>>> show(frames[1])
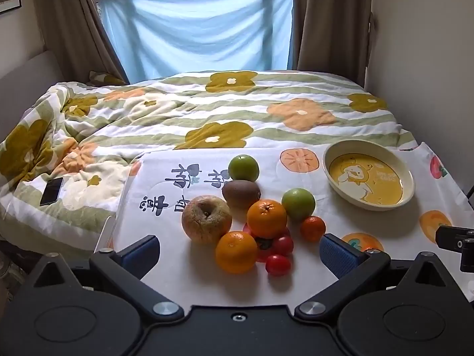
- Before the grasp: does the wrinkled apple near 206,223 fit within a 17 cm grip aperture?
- yes
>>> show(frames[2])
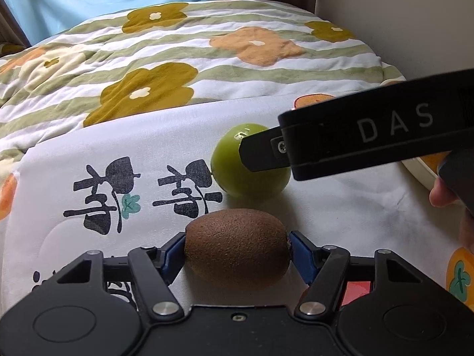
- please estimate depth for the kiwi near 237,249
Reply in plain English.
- From where the picture was taken, the kiwi near 237,249 is about 12.0 cm away.
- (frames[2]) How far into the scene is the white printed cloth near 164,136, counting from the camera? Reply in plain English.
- The distance between the lens and the white printed cloth near 164,136 is 22.0 cm.
